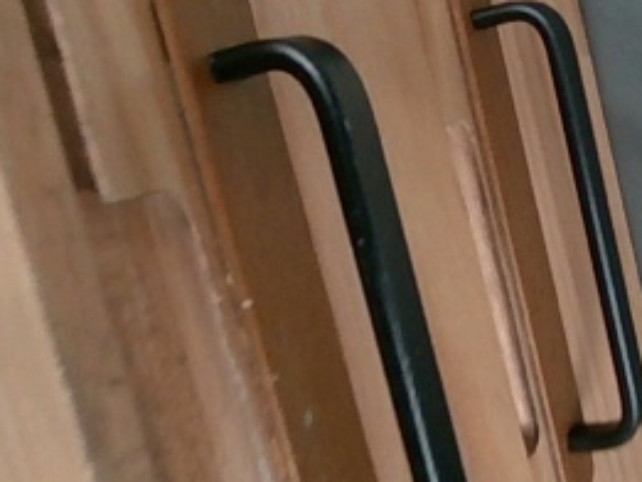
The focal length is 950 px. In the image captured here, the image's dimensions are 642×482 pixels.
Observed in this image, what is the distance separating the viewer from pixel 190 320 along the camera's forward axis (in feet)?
0.66

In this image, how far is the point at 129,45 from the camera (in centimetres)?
19.7

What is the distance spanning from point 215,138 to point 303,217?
0.03 meters

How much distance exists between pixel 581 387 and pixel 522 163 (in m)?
0.09

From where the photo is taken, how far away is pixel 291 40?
20.4 centimetres

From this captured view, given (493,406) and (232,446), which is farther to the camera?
(493,406)

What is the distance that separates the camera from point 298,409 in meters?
0.22

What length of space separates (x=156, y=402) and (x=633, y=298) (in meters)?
0.33

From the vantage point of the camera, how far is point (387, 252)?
8.21 inches

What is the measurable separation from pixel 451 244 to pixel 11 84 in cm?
15.9

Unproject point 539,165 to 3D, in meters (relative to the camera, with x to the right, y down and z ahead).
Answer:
(0.085, -0.029, 0.360)

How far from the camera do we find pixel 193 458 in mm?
195

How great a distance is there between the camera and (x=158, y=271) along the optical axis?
7.70 inches

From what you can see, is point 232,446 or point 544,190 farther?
point 544,190

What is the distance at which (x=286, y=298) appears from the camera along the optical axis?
0.22 metres

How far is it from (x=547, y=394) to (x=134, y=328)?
196mm

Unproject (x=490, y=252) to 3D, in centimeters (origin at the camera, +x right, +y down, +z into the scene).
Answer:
(5.8, 0.4, 32.0)

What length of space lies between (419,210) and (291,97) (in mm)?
66

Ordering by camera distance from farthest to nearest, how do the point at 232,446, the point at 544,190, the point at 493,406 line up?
the point at 544,190, the point at 493,406, the point at 232,446

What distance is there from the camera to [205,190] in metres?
0.21

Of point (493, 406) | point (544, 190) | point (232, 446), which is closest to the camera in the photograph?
point (232, 446)

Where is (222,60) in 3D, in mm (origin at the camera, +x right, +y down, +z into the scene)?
(-21, -40, 209)

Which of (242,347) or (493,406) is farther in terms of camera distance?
(493,406)
